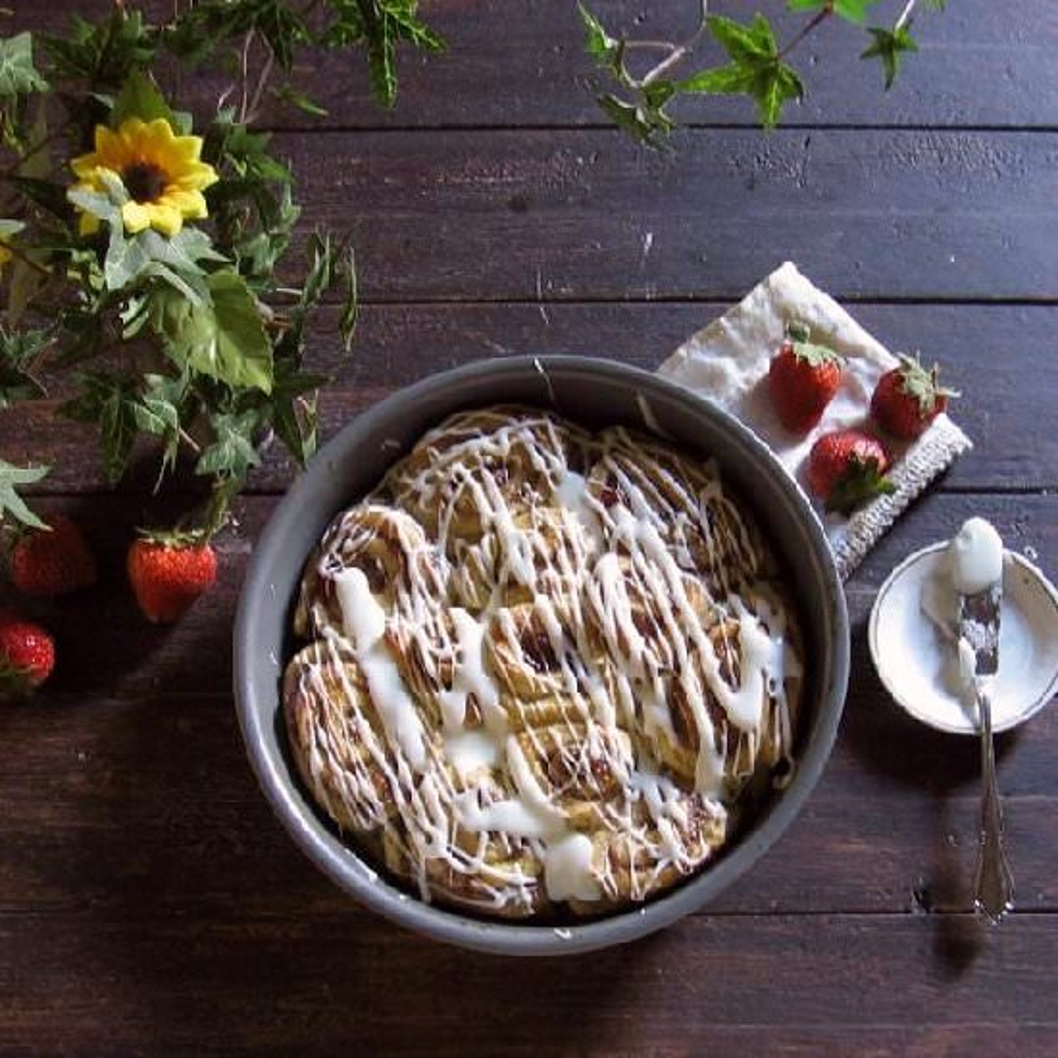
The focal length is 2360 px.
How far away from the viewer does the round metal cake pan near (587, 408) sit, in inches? The z-distance from the camera to the round metal cake pan near (587, 408) is 37.2 in.
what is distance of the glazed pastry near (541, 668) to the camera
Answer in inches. The glazed pastry near (541, 668) sits 35.7 in from the camera.
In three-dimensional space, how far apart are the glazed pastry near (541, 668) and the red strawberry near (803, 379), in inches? The estimated distance from the red strawberry near (803, 379) to the glazed pastry near (541, 668) is 6.7 in.
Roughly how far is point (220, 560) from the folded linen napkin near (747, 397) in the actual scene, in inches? The distance of point (220, 560) from the folded linen napkin near (747, 397) is about 9.1 in.
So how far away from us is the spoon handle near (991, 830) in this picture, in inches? The distance from the camera to the spoon handle near (991, 830) is 37.4 in.
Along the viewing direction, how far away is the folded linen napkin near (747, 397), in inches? The folded linen napkin near (747, 397) lies at roughly 39.0 in from the camera.
